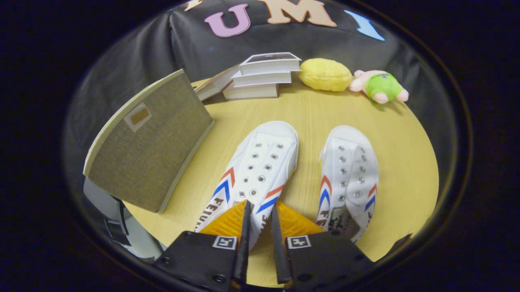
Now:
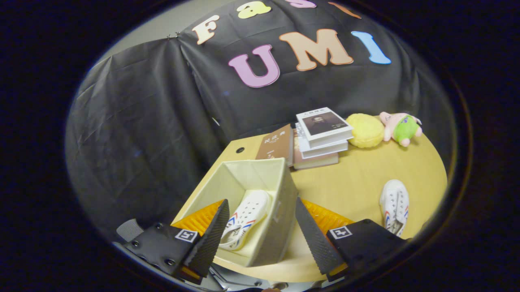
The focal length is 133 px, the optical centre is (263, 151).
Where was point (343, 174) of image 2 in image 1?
[276, 109]
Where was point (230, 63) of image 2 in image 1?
[206, 20]
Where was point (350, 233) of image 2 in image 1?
on the gripper
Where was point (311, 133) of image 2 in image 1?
[249, 61]
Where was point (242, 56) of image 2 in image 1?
[218, 13]
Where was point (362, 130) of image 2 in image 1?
[317, 66]
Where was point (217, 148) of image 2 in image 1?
hidden
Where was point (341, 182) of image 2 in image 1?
[270, 116]
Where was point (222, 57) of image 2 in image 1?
[200, 16]
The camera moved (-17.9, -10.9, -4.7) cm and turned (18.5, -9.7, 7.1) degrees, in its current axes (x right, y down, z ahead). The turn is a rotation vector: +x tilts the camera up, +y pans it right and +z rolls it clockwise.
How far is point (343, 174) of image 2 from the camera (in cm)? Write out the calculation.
Match in image 1: (276, 109)
Lens distortion: too large to triangulate
Depth by eye ≈ 36.8 cm
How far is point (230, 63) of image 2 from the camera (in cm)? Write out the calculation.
Match in image 1: (206, 20)
Lens distortion: too large to triangulate
Depth by eye ≈ 70.4 cm
